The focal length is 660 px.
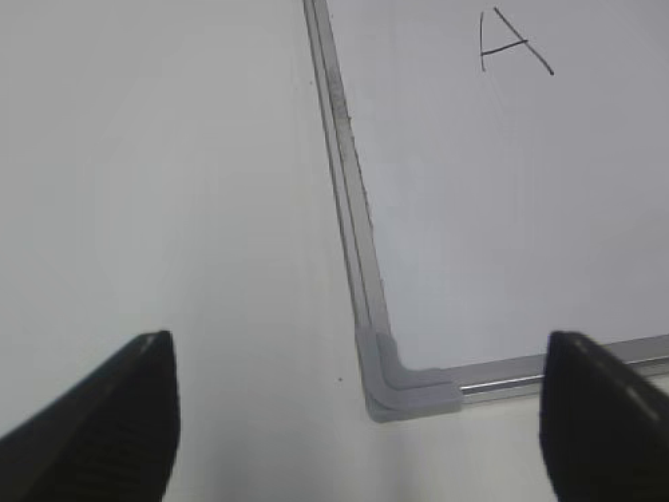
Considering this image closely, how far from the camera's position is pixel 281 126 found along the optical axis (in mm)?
470

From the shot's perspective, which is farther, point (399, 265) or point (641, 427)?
point (399, 265)

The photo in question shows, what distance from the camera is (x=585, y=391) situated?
0.328 feet

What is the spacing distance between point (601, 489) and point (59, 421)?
7.5 centimetres

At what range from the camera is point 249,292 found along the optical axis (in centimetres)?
39.8

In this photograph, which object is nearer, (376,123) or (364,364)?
(364,364)

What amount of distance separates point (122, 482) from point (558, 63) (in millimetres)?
454

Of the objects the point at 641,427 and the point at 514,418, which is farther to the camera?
the point at 514,418

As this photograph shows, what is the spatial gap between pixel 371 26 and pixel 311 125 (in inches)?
4.45

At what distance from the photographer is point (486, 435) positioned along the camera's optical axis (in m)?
0.34

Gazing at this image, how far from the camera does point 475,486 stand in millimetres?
327

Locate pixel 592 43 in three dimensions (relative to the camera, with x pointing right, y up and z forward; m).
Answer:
(0.190, 0.153, 0.480)

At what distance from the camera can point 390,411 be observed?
34.8cm

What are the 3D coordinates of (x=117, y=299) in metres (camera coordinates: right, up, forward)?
(-0.132, -0.029, 0.405)

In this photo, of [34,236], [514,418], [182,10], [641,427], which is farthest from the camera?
[182,10]

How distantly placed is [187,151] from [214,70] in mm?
86

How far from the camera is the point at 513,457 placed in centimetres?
33.3

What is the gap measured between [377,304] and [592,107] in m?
0.21

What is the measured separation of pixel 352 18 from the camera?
0.53 metres

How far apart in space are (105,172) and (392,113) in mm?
208

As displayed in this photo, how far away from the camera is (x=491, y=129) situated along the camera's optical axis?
17.52 inches

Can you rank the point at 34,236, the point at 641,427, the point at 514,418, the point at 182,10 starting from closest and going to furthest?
the point at 641,427 → the point at 514,418 → the point at 34,236 → the point at 182,10

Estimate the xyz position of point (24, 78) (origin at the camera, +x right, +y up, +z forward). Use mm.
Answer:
(-251, 140, 529)
